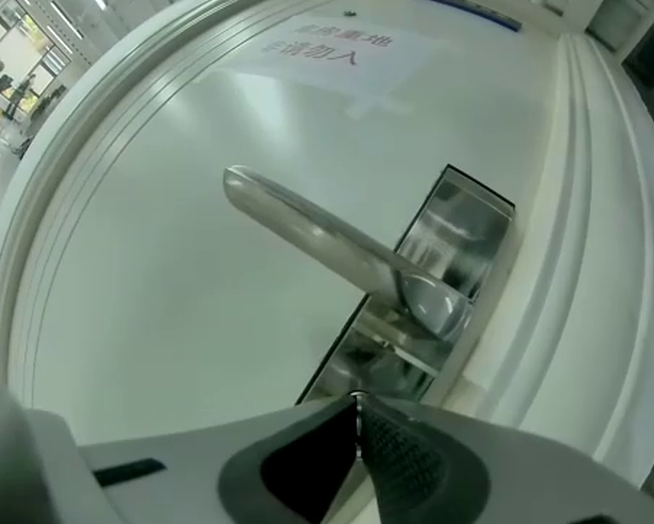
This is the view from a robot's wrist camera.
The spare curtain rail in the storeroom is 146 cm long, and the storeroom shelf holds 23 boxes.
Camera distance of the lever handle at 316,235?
~3.8 in

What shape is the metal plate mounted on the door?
The metal plate is a long rectangle.

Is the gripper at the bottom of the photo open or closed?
Closed, or nearly so

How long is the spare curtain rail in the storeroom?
The spare curtain rail is 146 cm long.

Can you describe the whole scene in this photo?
A wide-angle camera looks at a pale door with a shiny metal lever handle on a rectangular plate. A paper sign with red Chinese writing is stuck to the door, and a gripper with dark finger pads reaches in from the bottom. Part of a bright indoor space shows in the upper left corner.

